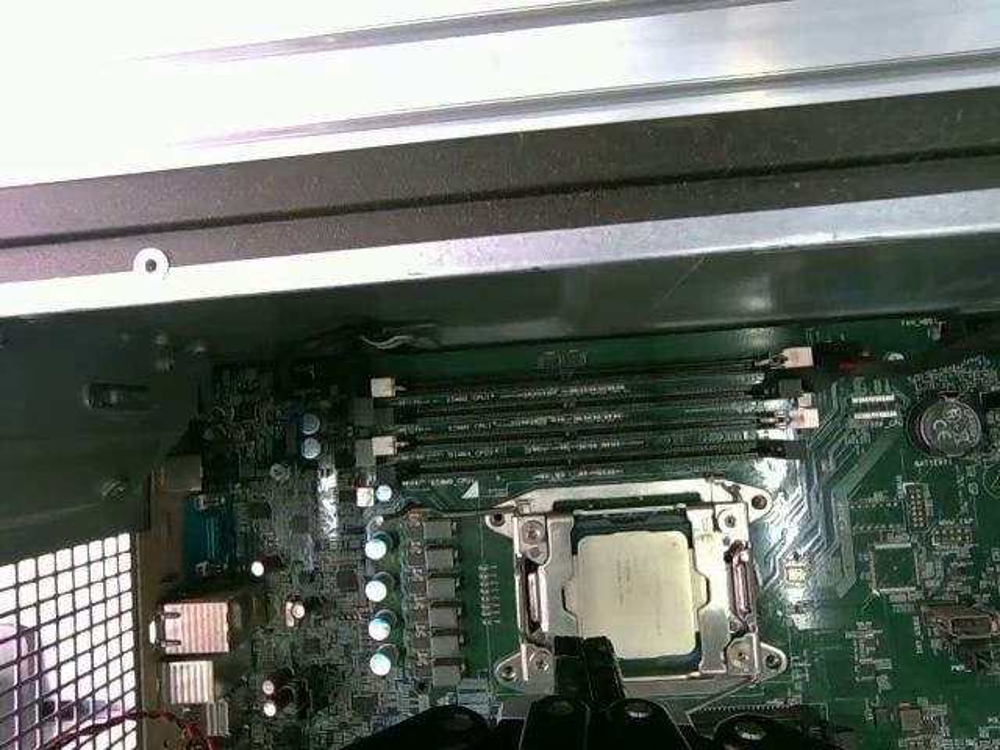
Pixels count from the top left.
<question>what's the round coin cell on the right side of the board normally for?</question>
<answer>It keeps the clock and basic settings powered when the computer is off.</answer>
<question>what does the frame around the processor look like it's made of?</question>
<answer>It looks like shiny silver metal.</answer>
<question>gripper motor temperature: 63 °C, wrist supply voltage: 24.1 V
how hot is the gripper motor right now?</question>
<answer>63 °C</answer>
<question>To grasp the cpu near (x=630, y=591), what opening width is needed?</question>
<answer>Maybe 45 millimeters.</answer>
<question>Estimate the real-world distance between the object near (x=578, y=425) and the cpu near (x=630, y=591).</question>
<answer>Roughly 60 millimeters.</answer>
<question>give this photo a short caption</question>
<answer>A black gripper reaches over a green motherboard inside an open computer case.</answer>
